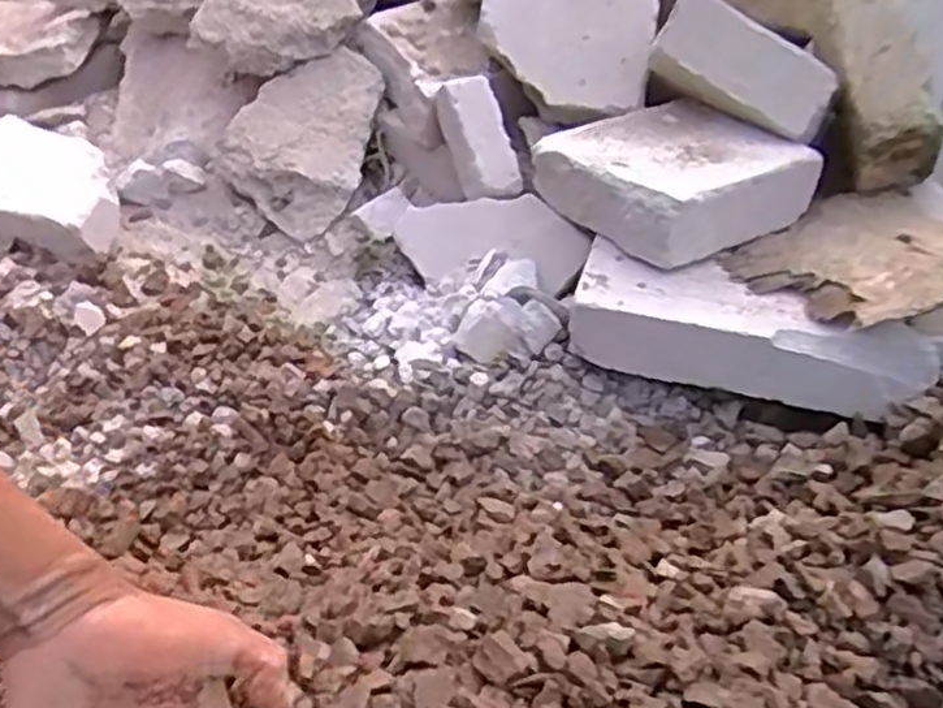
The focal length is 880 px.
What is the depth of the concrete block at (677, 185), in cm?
93.9
